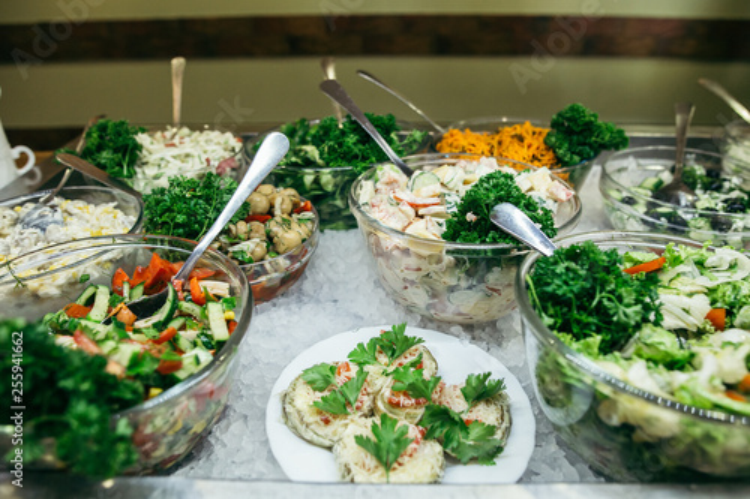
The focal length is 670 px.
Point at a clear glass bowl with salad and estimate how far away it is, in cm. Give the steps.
Pixel: (425, 230)
Endpoints: (365, 239), (578, 218)
Size in the image = sqrt((578 - 365)^2 + (239 - 218)^2) = 214 px
Real size: about 23.4 cm
Depth = focal length * real size / size in the image = 670 * 23.4 / 214 = 73.3 cm
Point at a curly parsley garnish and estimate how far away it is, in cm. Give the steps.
Pixel: (593, 295)
Endpoints: (527, 276), (660, 316)
Size in the image = sqrt((660 - 527)^2 + (316 - 276)^2) = 139 px
Real size: about 12.3 cm
Depth = focal length * real size / size in the image = 670 * 12.3 / 139 = 59.3 cm
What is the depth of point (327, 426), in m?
0.596
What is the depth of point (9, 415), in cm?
50.8
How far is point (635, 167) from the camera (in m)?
1.020
